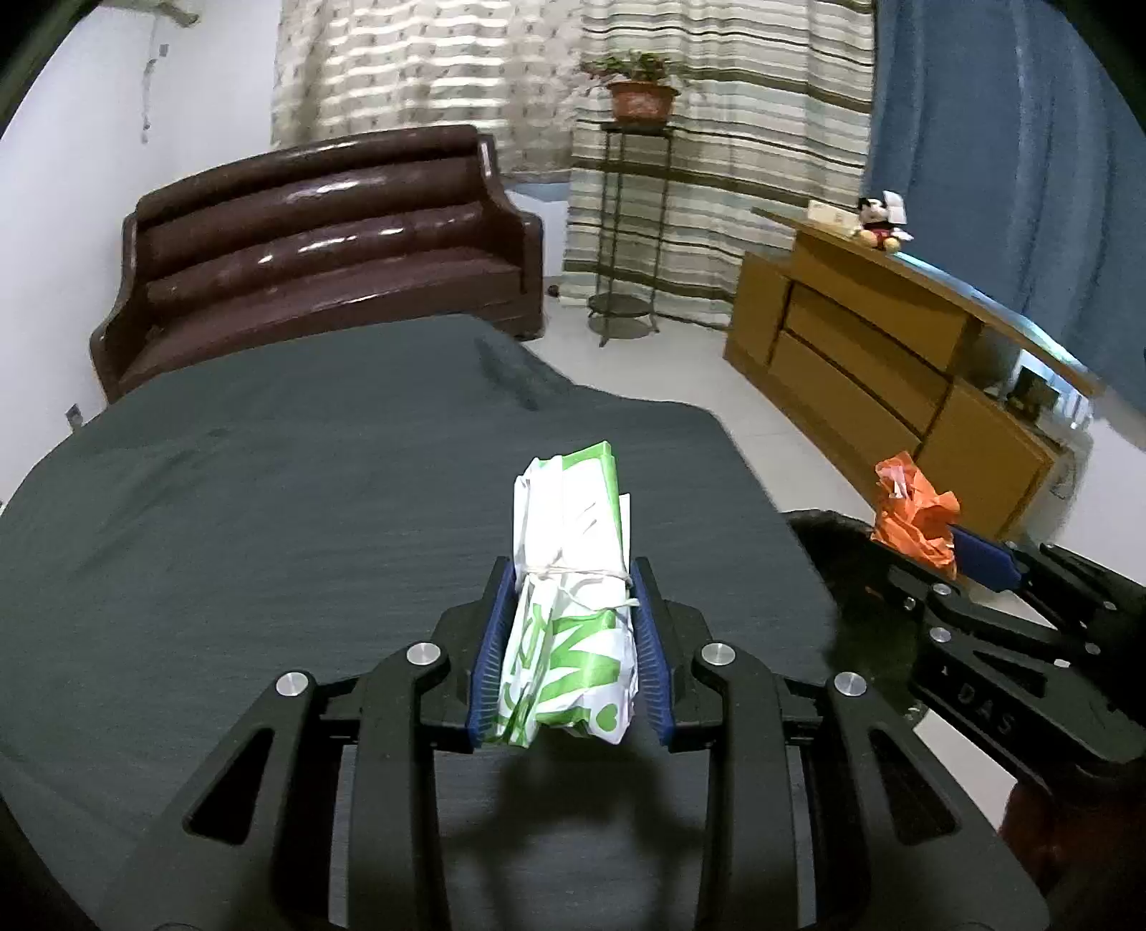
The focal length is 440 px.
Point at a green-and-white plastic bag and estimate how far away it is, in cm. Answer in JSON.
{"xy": [571, 651], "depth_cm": 8.9}
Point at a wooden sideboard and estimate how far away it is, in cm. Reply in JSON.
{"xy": [865, 344], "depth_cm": 99.6}
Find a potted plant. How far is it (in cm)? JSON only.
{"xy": [642, 98], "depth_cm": 118.8}
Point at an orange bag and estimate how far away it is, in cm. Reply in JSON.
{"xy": [913, 521], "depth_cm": 13.0}
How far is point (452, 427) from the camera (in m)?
0.293
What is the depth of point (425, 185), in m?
1.624
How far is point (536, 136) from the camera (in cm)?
170.3
